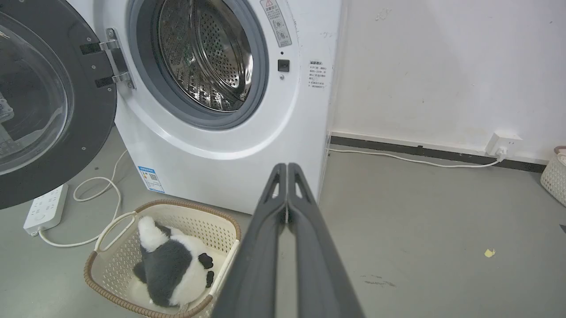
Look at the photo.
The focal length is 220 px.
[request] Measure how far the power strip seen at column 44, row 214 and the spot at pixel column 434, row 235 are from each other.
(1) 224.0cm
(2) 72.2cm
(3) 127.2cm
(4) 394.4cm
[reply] 3
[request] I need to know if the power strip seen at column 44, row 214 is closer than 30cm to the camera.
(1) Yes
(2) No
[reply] 2
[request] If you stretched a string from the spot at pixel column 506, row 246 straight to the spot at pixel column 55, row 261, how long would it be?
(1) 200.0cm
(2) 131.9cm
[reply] 2
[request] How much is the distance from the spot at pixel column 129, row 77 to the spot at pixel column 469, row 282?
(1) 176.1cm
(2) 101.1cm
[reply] 2
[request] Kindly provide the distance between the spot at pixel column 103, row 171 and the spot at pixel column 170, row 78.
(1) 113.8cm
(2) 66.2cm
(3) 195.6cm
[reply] 2
